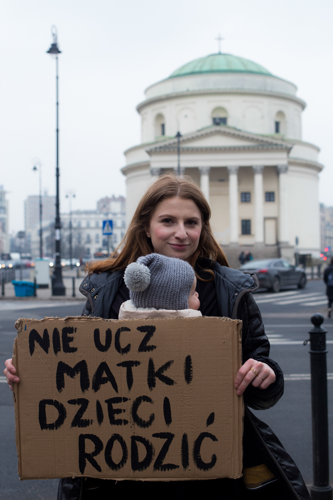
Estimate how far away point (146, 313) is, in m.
2.09
